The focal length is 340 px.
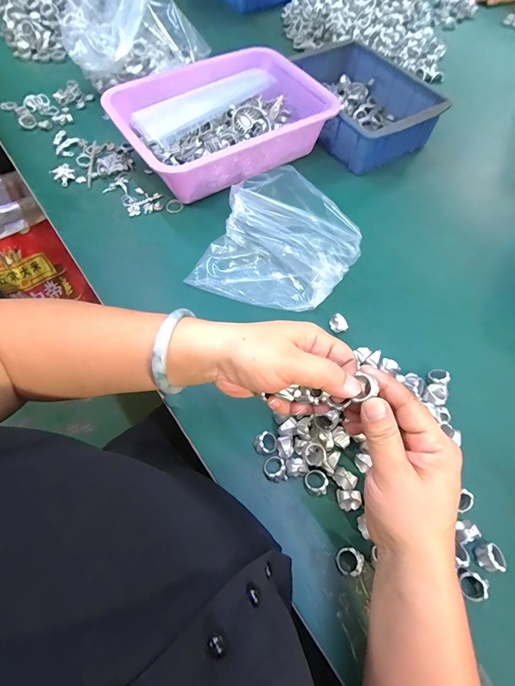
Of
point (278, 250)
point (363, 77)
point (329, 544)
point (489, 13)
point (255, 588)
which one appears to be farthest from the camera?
point (489, 13)

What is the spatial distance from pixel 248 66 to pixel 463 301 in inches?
20.01

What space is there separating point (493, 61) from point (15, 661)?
108.7 cm

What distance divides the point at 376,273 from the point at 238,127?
1.042 ft

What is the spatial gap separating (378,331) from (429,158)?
14.38 inches

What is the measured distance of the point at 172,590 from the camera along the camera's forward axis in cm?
17.7

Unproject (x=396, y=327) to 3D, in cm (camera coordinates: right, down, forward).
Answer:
(17.3, -1.9, 42.2)

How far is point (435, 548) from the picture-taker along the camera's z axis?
200 millimetres

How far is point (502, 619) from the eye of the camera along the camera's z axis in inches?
10.94

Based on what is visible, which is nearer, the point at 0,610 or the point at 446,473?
the point at 0,610

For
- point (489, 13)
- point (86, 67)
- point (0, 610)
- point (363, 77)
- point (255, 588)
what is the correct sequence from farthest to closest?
point (489, 13) → point (363, 77) → point (86, 67) → point (255, 588) → point (0, 610)

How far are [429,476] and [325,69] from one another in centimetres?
72.8

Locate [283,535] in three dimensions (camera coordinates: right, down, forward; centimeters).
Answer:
(2.4, 17.8, 31.4)

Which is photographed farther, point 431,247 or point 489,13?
point 489,13

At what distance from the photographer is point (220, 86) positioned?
55.2 centimetres

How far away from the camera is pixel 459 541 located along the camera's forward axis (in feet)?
0.986

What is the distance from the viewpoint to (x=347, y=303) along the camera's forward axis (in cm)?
43.4

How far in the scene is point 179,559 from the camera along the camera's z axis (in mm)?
194

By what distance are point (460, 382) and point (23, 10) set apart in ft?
3.487

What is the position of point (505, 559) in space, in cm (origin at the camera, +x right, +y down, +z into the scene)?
(21.8, 19.0, 29.8)

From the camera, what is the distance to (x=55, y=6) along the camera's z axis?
70.2 cm

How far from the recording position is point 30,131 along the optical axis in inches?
22.76

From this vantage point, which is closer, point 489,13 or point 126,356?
point 126,356
